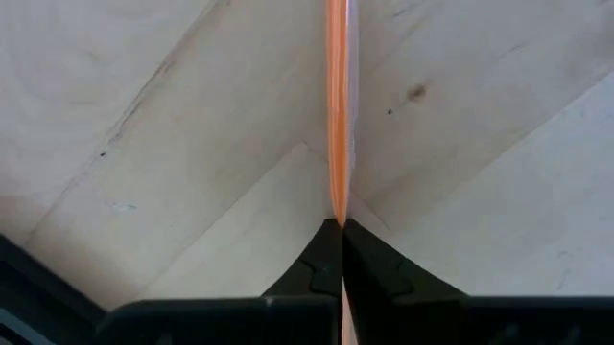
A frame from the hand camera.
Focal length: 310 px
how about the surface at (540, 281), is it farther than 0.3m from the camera no
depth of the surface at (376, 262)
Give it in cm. approx. 7.3cm
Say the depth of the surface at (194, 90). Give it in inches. approx. 3.6in
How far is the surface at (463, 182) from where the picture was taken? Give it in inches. approx. 3.8in
